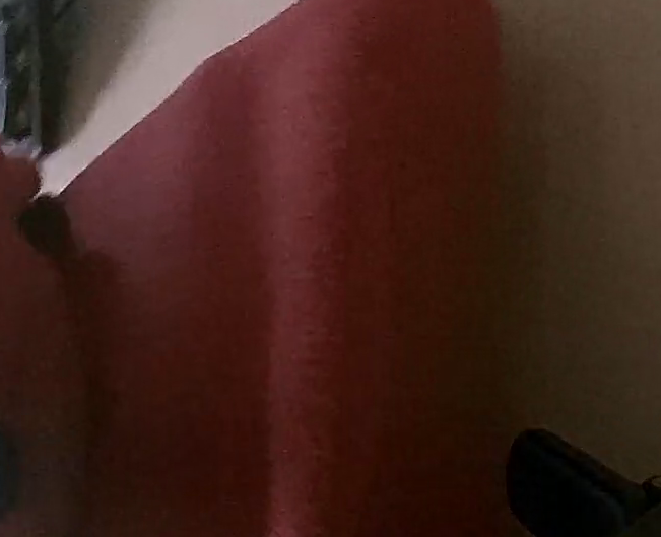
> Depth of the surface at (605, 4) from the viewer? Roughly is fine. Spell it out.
eighteen centimetres
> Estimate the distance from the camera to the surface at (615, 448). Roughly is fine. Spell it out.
fifteen centimetres
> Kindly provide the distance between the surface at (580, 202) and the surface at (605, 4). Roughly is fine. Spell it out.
five centimetres
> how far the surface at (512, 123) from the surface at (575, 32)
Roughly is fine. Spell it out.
three centimetres
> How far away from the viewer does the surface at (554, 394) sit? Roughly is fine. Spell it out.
sixteen centimetres
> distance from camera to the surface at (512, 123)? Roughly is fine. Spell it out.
nineteen centimetres
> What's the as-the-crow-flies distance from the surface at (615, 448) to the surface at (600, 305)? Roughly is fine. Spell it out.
three centimetres
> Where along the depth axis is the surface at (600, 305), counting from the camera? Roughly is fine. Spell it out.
sixteen centimetres
